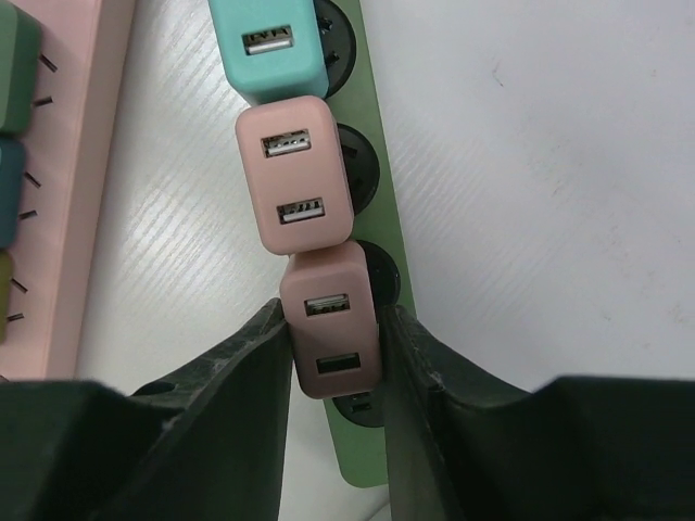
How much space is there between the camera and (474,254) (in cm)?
19.7

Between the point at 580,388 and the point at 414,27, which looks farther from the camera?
the point at 414,27

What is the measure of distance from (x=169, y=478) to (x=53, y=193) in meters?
0.144

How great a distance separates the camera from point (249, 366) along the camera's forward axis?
3.40 inches

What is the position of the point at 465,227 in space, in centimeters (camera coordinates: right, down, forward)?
(5.5, -1.4, 19.4)

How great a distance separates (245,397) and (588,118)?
7.44 inches

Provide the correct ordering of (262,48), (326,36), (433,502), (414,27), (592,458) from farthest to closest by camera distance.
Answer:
(414,27)
(326,36)
(262,48)
(433,502)
(592,458)

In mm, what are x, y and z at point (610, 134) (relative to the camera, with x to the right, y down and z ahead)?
(120, -55, 189)

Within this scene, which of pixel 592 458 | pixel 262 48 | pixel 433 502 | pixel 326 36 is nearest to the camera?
pixel 592 458

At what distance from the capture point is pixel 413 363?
0.089 meters

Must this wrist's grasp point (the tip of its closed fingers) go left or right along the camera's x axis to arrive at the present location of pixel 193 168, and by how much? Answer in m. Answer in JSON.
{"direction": "left", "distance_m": 0.063}

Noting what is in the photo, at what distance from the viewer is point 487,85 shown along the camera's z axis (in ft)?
0.599

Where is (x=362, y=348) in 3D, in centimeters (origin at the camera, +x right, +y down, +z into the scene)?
(0.5, 2.7, 12.4)

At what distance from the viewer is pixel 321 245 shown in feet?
0.384

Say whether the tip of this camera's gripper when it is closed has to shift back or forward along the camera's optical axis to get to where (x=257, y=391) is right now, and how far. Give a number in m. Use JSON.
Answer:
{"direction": "back", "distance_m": 0.062}

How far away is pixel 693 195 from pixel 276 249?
0.200 m

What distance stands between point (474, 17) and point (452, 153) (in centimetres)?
5.6

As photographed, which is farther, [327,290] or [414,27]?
[414,27]

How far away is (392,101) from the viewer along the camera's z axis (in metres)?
0.182

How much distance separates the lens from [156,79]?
0.175 m

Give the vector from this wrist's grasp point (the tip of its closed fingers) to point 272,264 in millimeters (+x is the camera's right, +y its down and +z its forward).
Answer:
(-30, -15, 44)

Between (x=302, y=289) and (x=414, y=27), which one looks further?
(x=414, y=27)

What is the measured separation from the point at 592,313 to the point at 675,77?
11.1 centimetres

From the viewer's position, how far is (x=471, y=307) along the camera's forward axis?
202 mm

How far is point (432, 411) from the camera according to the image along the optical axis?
0.211 feet

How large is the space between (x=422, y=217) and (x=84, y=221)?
0.142 m

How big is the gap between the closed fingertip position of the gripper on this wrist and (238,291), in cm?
6.5
